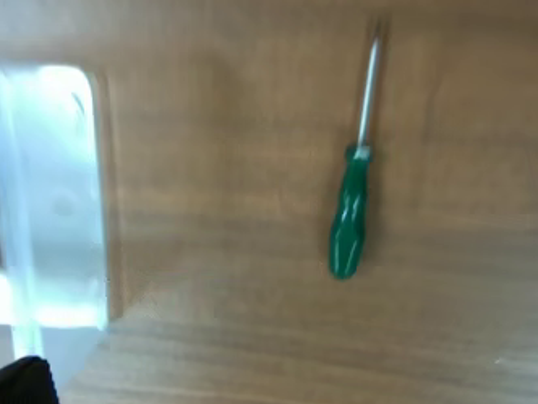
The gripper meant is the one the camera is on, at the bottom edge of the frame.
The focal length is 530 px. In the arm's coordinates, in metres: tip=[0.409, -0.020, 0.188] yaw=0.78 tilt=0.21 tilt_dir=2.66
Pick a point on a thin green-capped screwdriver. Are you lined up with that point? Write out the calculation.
Thin green-capped screwdriver: at (347, 221)
Going straight down, the gripper lands at: (337, 174)
Offset right in the picture: about 0.006 m
Offset up in the picture: about -0.023 m
Picture right, in the arm's axes = (cos(yaw), sin(yaw)) = (cos(0.78), sin(0.78)) = (0.711, 0.703)
Picture up, in the arm's axes = (-sin(yaw), cos(yaw)) = (-0.703, 0.711)
Move = offset right * picture right + offset up * picture up = 0.006 * (0.711, 0.703) + (-0.023) * (-0.703, 0.711) = (0.020, -0.012) m
Goal = tip + move = (0.409, -0.020) + (0.020, -0.012) = (0.429, -0.032) m
Distance to move = sqrt(0.020^2 + (-0.012)^2) = 0.023 m
Lined up (within 0.02 m)? 0.023 >= 0.02, so no
